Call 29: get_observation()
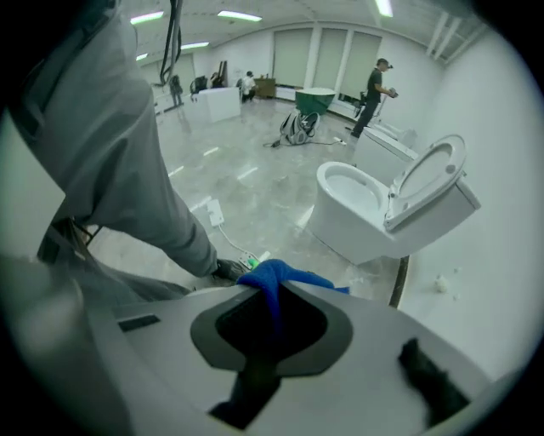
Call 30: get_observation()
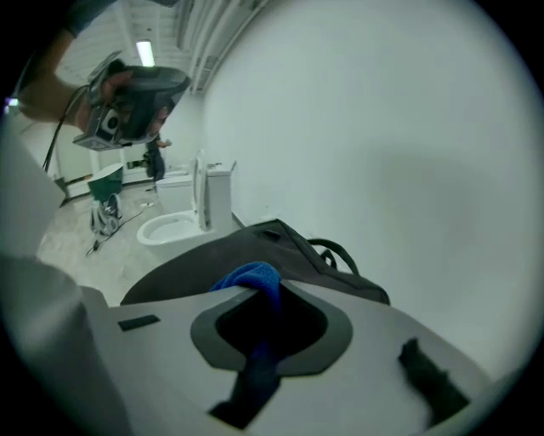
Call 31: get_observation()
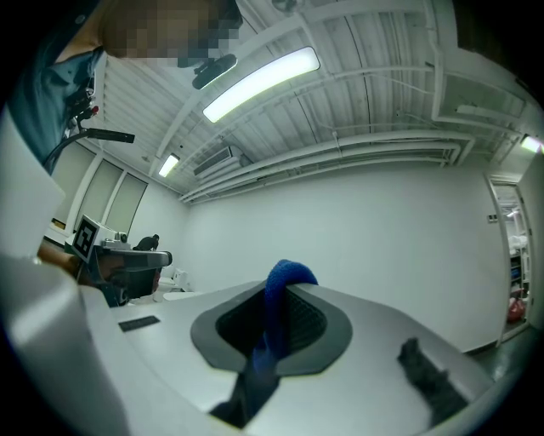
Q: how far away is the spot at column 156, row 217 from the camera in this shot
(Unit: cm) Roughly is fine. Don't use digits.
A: Two hundred eighty-six centimetres.
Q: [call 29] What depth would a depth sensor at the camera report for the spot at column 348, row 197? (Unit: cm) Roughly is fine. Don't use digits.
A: Sixty-eight centimetres.
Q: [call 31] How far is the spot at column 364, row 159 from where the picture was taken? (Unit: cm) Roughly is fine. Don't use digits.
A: One hundred twenty-nine centimetres.
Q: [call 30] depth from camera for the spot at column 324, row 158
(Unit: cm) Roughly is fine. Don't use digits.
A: Fifty-five centimetres.
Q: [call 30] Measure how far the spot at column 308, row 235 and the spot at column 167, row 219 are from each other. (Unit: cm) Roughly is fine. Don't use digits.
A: One hundred centimetres.
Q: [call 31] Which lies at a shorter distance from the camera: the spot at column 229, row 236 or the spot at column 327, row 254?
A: The spot at column 327, row 254.
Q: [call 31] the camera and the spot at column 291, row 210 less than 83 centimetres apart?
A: No.
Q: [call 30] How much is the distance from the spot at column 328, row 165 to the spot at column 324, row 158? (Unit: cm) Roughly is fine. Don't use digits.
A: Four centimetres.
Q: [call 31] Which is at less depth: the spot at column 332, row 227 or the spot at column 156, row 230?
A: The spot at column 332, row 227.
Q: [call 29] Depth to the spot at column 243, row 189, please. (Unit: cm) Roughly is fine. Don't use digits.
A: One hundred four centimetres.
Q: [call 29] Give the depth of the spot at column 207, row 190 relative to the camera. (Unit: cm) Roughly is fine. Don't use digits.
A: One hundred one centimetres.
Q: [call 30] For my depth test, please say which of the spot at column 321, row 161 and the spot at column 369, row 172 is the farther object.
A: The spot at column 321, row 161.
